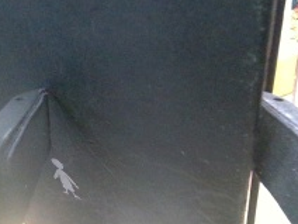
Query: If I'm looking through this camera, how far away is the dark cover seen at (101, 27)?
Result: approx. 8.4 cm
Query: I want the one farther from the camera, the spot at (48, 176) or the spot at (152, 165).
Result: the spot at (48, 176)
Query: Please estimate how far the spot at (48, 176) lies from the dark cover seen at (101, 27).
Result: approx. 9.6 cm
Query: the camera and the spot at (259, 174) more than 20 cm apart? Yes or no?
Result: no
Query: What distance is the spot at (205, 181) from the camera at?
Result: approx. 10.7 cm
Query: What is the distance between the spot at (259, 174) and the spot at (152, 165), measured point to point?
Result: approx. 3.7 cm
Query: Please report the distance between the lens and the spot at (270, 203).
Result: approx. 23.6 cm
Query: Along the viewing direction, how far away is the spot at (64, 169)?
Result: approx. 13.7 cm
